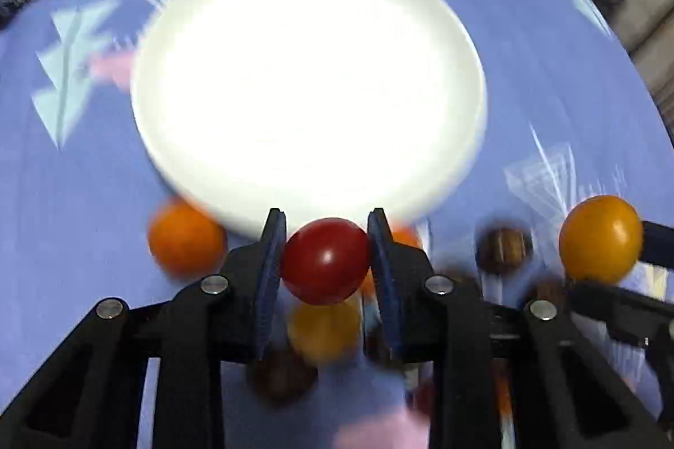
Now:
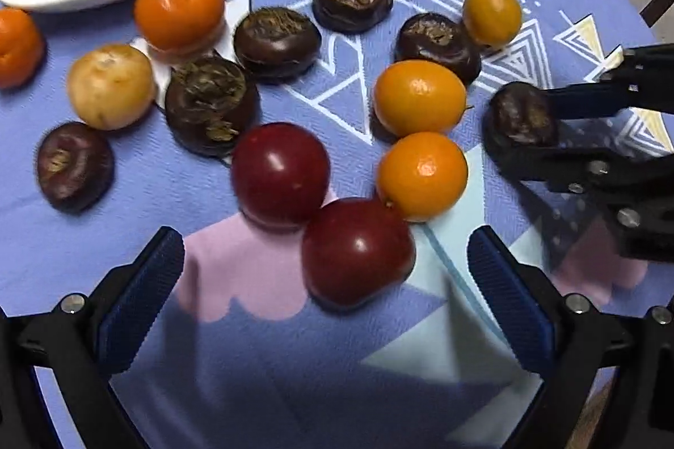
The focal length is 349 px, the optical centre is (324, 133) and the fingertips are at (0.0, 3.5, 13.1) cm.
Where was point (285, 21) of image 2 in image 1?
[463, 279]
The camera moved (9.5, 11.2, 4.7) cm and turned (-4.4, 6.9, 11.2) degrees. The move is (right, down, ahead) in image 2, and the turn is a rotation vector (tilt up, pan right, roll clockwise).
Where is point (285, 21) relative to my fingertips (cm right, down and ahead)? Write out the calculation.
Same point in image 1: (463, 279)
Lens distortion: too large to triangulate
Estimated depth ~ 15.2 cm
Right of the camera ~ -1.8 cm
Down from the camera ~ -5.1 cm
From the fingertips = (right, down, depth) - fingertips = (-1.8, -5.1, 15.2) - (0.0, 3.5, 13.1) = (-1.8, -8.6, 2.1) cm
Between the fingers? no
